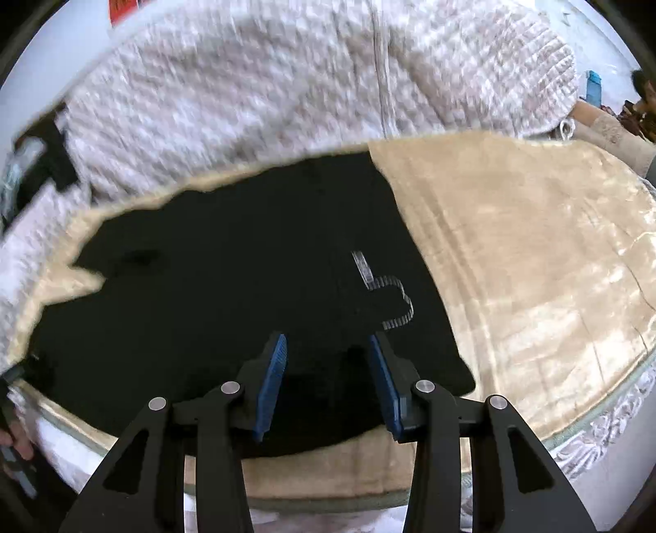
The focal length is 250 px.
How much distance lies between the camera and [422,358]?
0.440ft

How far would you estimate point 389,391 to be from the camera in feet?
0.258

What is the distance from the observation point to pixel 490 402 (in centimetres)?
6.4

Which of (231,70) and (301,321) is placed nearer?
(301,321)

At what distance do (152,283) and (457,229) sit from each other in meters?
0.311

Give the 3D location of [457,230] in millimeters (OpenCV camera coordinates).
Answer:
(119, -40, 205)

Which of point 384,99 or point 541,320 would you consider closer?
point 541,320

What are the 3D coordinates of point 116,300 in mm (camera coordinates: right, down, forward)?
(-246, 31, 217)

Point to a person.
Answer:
[639,98]

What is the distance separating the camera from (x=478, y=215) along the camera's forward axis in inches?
8.40

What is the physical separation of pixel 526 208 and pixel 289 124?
0.424 metres

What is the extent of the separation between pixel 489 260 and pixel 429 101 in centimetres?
41.6

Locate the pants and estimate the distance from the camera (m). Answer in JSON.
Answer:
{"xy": [230, 262], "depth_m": 0.216}

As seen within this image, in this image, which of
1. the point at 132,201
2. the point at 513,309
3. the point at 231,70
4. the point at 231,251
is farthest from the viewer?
the point at 132,201

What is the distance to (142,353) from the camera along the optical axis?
16.6 centimetres

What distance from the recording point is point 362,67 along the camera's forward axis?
34.9 cm

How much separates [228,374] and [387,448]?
4.24 inches

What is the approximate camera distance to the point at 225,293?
0.632ft

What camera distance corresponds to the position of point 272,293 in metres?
0.184
